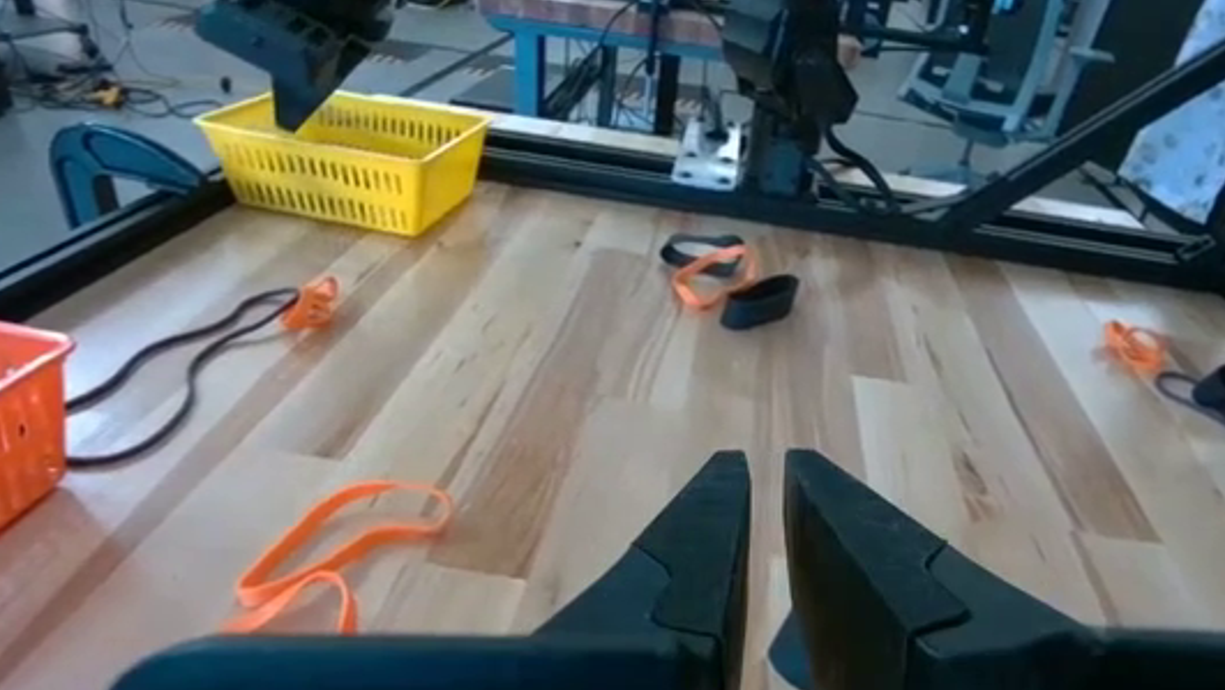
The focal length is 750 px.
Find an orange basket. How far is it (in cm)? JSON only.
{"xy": [14, 354], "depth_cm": 25.5}
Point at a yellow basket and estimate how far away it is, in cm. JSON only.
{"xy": [372, 169], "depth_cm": 44.9}
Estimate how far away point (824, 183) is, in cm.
59.5
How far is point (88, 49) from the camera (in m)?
3.41
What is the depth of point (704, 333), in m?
0.43
